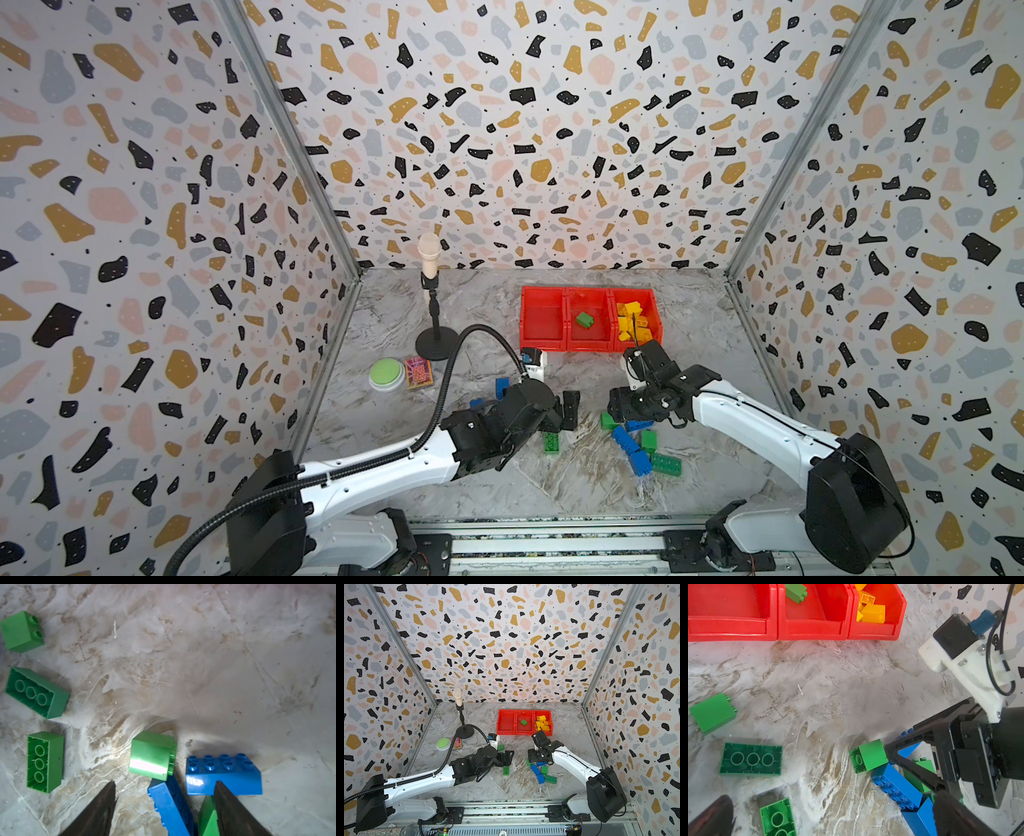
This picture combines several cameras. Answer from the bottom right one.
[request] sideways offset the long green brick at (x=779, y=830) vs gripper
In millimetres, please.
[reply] left by 53
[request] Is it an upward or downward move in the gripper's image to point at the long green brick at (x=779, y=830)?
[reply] down
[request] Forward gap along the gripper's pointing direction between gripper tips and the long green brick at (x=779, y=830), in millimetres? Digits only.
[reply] 68
